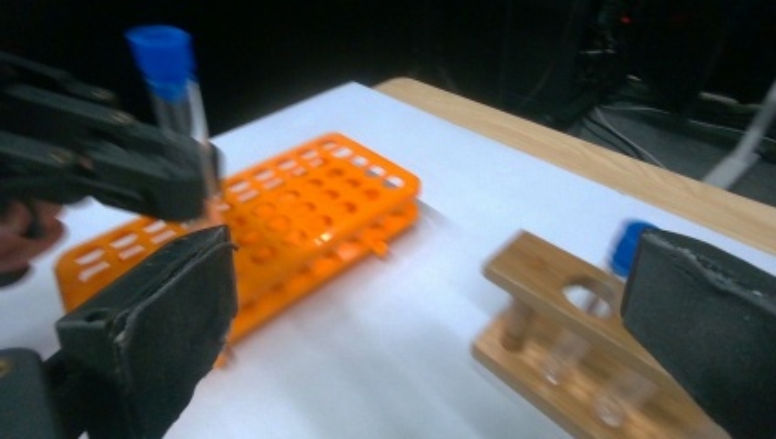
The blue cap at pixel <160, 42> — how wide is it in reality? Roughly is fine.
2 cm.
